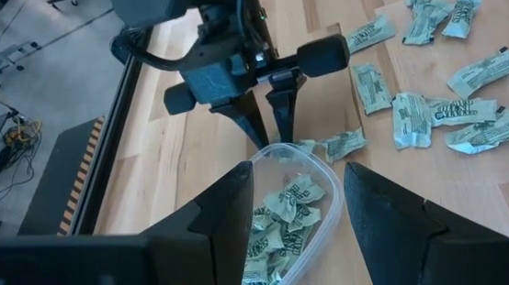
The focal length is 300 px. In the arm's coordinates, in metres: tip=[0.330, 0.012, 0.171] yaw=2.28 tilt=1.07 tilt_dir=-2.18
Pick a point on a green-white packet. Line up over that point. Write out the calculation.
Green-white packet: pixel (477, 138)
Spot straight below the gripper: (375, 268)
Offset right in the picture ~ 0.099 m
Offset up in the picture ~ 0.083 m
Picture right, in the arm's axes = (cos(yaw), sin(yaw)) = (cos(2.28), sin(2.28)) = (-0.651, 0.759)
Picture up, in the arm's axes = (-sin(yaw), cos(yaw)) = (-0.759, -0.651)
Move = offset right * picture right + offset up * picture up = 0.099 * (-0.651, 0.759) + 0.083 * (-0.759, -0.651) = (-0.127, 0.021) m
New position = tip + move = (0.330, 0.012) + (-0.127, 0.021) = (0.203, 0.033) m
Distance to move = sqrt((-0.127)**2 + 0.021**2) = 0.129 m
Lined up to begin with (within 0.02 m)? 0.129 >= 0.02, so no
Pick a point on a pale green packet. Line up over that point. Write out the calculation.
Pale green packet: pixel (371, 84)
Spot straight below the gripper: (375, 268)
Offset right in the picture ~ 0.034 m
Offset up in the picture ~ 0.167 m
Picture right, in the arm's axes = (cos(yaw), sin(yaw)) = (cos(2.28), sin(2.28)) = (-0.651, 0.759)
Picture up, in the arm's axes = (-sin(yaw), cos(yaw)) = (-0.759, -0.651)
Move = offset right * picture right + offset up * picture up = 0.034 * (-0.651, 0.759) + 0.167 * (-0.759, -0.651) = (-0.149, -0.083) m
New position = tip + move = (0.330, 0.012) + (-0.149, -0.083) = (0.181, -0.071) m
Distance to move = sqrt((-0.149)**2 + (-0.083)**2) = 0.171 m
Lined up to begin with (within 0.02 m)? 0.171 >= 0.02, so no
